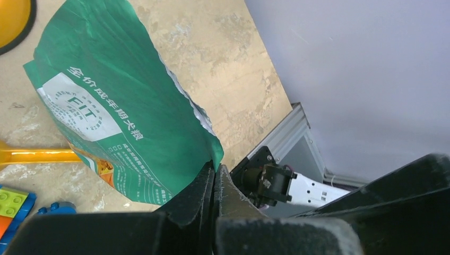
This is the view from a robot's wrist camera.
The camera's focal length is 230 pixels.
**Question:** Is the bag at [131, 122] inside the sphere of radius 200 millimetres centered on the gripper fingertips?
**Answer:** Yes

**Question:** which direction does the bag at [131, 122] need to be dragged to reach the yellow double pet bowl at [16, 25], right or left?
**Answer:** left

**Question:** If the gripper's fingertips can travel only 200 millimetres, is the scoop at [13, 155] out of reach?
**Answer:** Yes

